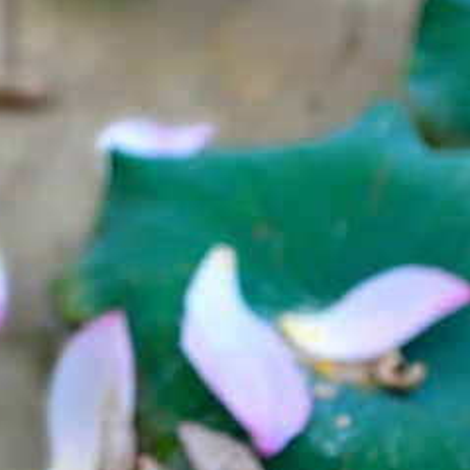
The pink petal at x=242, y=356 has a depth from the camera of 55.8 centimetres.
